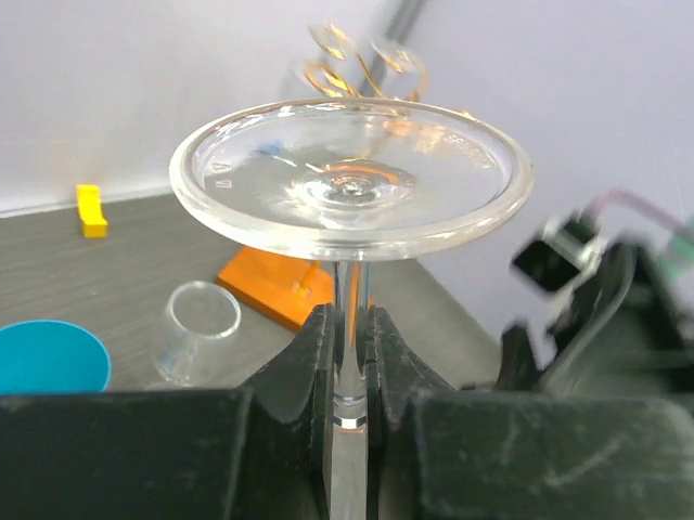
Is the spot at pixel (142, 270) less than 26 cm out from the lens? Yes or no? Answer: No.
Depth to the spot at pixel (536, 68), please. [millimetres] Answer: ~713 mm.
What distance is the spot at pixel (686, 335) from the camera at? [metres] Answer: ~0.221 m.
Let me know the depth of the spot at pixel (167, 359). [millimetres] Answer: ~398 mm.
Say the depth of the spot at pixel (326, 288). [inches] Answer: ~27.7 in.
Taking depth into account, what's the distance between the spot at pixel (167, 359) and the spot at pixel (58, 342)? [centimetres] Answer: ~8.2 cm.
